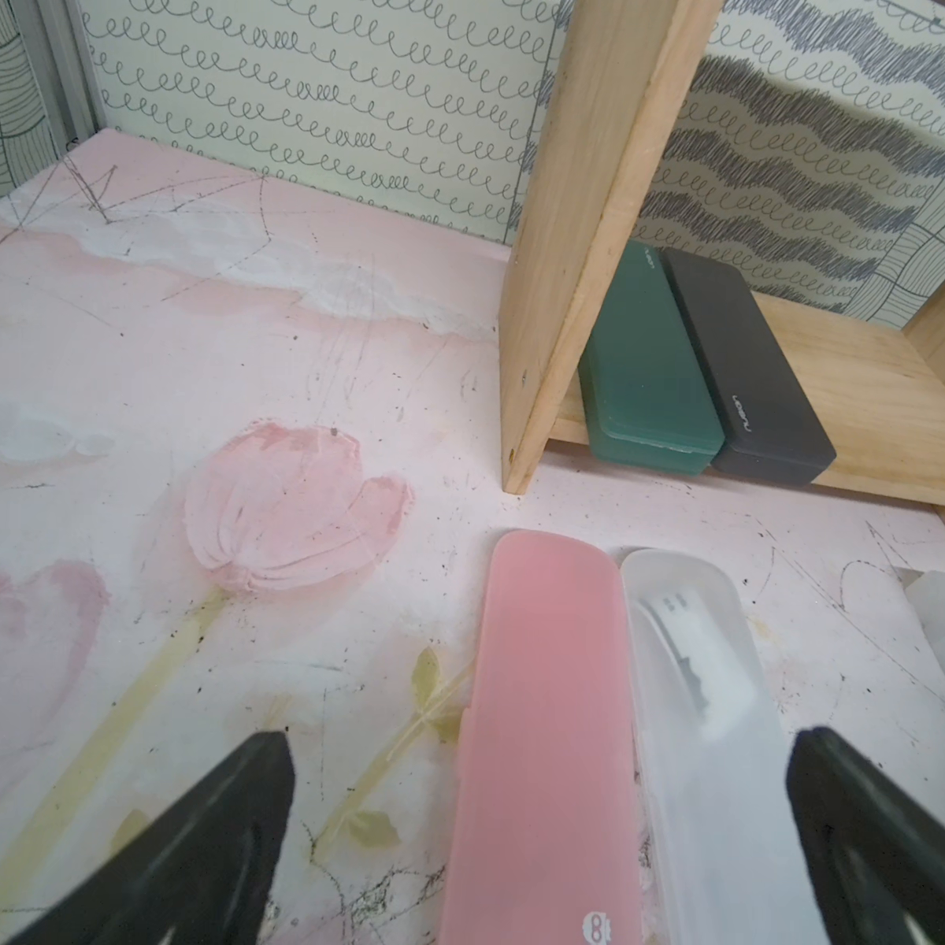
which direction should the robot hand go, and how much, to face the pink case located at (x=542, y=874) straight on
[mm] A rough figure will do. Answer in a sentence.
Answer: Lining the jaws up with the pink case located at (x=542, y=874) requires a translation of 1 mm right and 134 mm down.
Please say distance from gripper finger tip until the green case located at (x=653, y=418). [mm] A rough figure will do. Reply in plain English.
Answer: Distance from the fingertips to the green case located at (x=653, y=418): 203 mm.
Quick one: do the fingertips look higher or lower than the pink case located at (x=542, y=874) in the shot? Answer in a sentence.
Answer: In the shot, the fingertips appear higher than the pink case located at (x=542, y=874).
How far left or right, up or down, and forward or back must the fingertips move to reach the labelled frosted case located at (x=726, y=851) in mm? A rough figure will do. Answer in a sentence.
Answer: The gripper-frame move from the fingertips to the labelled frosted case located at (x=726, y=851) is 84 mm right, 169 mm down and 77 mm forward.
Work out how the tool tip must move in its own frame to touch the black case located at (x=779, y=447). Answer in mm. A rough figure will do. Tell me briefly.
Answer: You'd move 131 mm right, 38 mm down and 201 mm forward.
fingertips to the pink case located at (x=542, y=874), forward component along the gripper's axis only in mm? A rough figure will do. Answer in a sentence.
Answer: The axial distance from the jaws to the pink case located at (x=542, y=874) is 50 mm.
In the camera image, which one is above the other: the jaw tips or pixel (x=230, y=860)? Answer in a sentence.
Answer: In the camera image, the jaw tips are above pixel (x=230, y=860).
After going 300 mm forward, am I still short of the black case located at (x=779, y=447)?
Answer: nope
